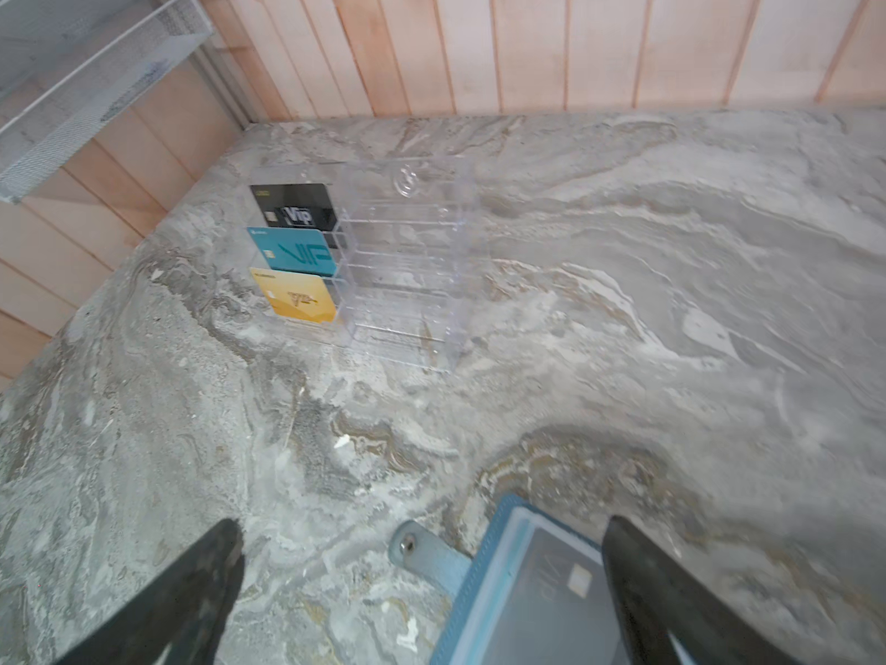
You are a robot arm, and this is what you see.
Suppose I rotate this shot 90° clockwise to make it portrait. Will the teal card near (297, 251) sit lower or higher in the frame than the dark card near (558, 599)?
higher
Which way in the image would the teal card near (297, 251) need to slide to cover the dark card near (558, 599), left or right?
right
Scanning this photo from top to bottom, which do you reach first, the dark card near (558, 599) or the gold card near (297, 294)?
the gold card
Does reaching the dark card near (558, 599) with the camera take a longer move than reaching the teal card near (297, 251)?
no
